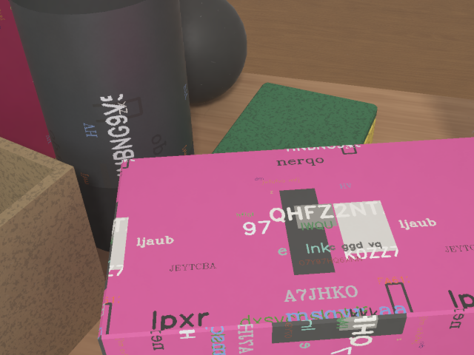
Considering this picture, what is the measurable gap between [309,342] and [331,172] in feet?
0.20

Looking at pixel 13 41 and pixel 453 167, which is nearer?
pixel 453 167

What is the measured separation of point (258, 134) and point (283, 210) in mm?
111

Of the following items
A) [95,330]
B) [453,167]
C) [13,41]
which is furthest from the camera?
[13,41]

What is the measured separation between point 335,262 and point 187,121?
0.11m

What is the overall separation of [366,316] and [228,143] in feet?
0.48

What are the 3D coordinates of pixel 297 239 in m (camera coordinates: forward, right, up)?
(0.168, 0.017, -0.018)

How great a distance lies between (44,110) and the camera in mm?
225

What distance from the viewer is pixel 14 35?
0.27 m

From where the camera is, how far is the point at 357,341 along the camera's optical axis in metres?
0.15

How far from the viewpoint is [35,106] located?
29.1cm

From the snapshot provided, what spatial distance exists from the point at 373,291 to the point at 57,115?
0.437ft

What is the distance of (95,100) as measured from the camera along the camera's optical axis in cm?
20.9

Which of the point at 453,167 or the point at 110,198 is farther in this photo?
the point at 110,198

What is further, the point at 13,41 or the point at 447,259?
the point at 13,41

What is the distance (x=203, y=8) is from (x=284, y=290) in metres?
0.20

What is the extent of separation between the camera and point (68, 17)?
18.8 centimetres

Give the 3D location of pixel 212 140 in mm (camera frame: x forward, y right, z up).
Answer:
(324, -14, 20)

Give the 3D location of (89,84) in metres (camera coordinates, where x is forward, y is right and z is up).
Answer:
(0.204, -0.052, 0.032)

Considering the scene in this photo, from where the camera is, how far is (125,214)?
0.583 feet

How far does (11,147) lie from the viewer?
0.659ft

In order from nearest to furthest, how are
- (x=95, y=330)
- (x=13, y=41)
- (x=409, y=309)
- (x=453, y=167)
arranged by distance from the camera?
(x=409, y=309)
(x=453, y=167)
(x=95, y=330)
(x=13, y=41)

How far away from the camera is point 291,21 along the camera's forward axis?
205.5cm
